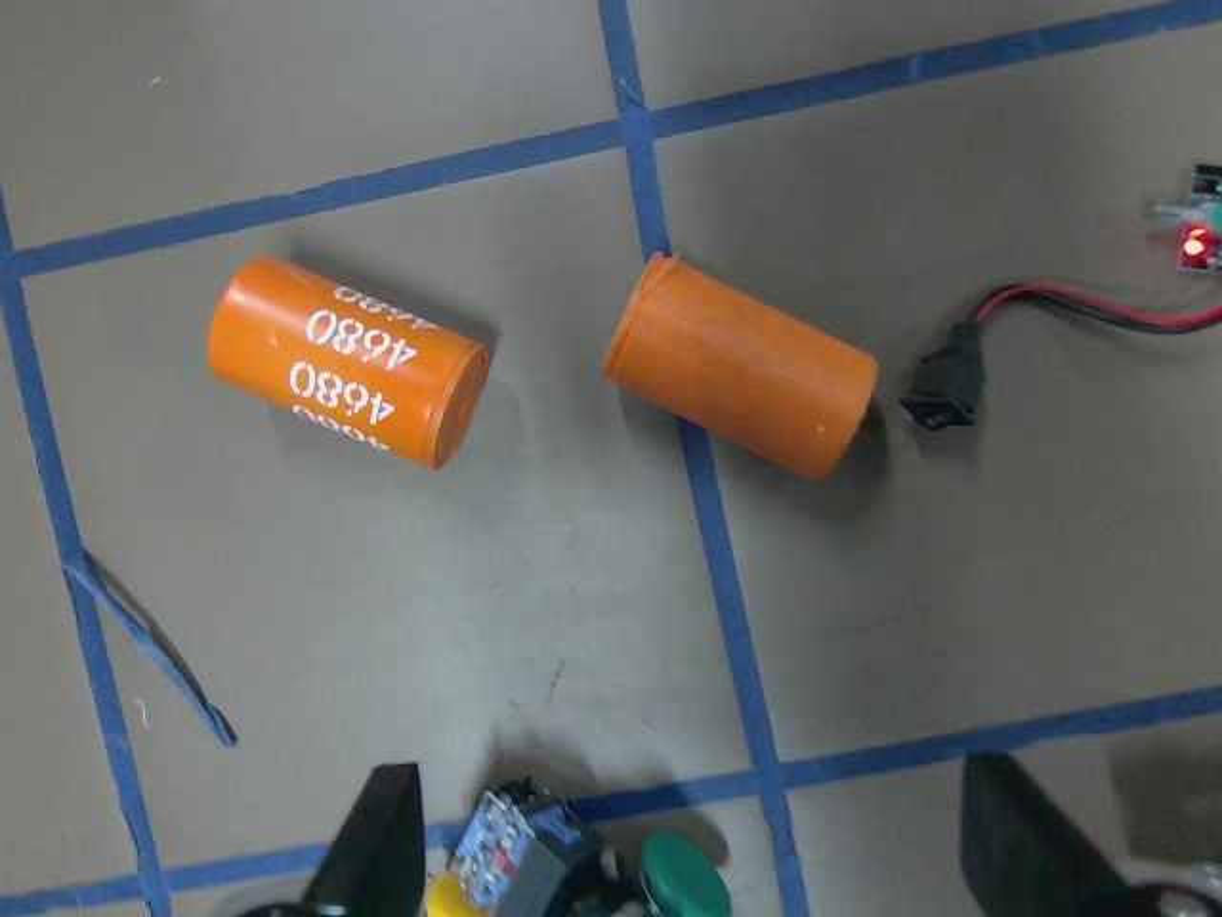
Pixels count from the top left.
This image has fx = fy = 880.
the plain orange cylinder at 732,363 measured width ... 4.3 centimeters
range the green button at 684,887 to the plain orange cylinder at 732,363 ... 18.2 centimeters
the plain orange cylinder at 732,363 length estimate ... 8.0 centimeters
